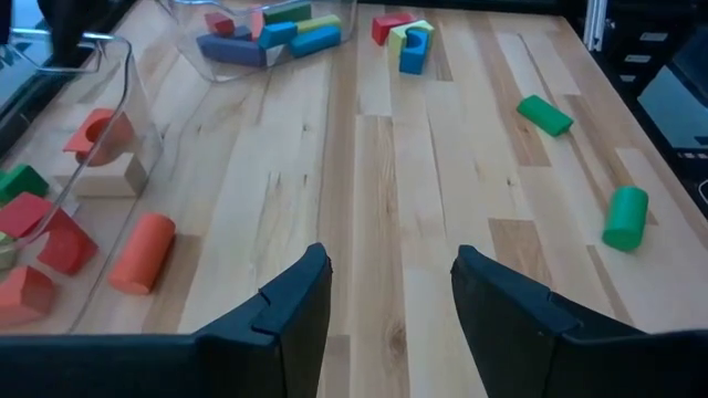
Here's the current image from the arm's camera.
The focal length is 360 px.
Aligning the TCP with the cylinder at column 138, row 264 requires a shift to the left.
Moving straight along its axis, the tool tip reaches the level of the green rectangular block at column 554, row 122 after 33.6 cm.
With the gripper as reference, the green rectangular block at column 554, row 122 sits to the right.
The gripper-frame vertical offset from the gripper line to the cylinder at column 138, row 264 comes out to 8.3 cm down.
The along-axis distance from the fingertips to the cylinder at column 138, row 264 works out to 14.3 cm.
